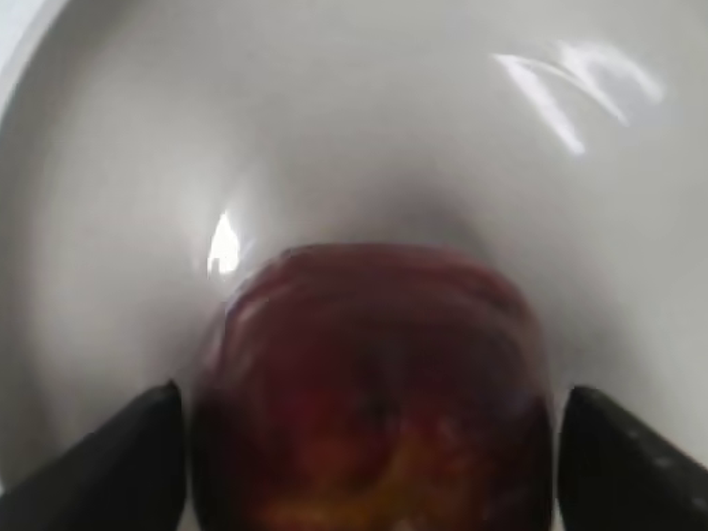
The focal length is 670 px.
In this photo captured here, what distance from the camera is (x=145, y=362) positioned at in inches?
5.66

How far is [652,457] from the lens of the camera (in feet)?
0.30

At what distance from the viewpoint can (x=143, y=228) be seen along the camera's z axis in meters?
0.14

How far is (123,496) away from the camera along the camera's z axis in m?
0.09

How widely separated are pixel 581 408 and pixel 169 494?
6.9 cm

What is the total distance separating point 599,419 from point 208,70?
0.10m

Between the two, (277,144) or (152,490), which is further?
(277,144)

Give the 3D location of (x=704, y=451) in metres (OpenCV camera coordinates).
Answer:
(0.079, 0.042, 0.153)

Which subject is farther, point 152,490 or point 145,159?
point 145,159

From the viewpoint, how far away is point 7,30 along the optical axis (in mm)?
146

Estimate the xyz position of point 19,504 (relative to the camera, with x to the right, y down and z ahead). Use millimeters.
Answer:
(-40, 28, 81)

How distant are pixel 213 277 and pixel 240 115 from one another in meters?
0.04

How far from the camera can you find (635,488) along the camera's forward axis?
3.61 inches

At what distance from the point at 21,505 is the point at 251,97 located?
87mm

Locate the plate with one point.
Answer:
(465, 116)

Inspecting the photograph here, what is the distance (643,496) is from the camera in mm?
90

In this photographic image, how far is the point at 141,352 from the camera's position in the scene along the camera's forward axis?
0.471ft

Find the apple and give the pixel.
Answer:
(377, 418)
